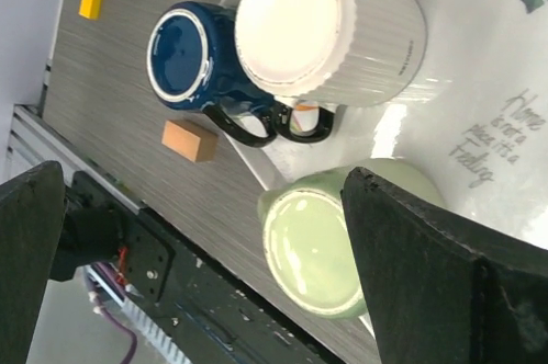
Cutting the print down the middle and keeping only the left piece, would you still have most of the leaf-print tray at (x=536, y=115)?
Answer:
no
If someone looks at a mirrored copy of this photo, which side, right or left, should they search for the leaf-print tray at (x=536, y=115)?
Answer:
left
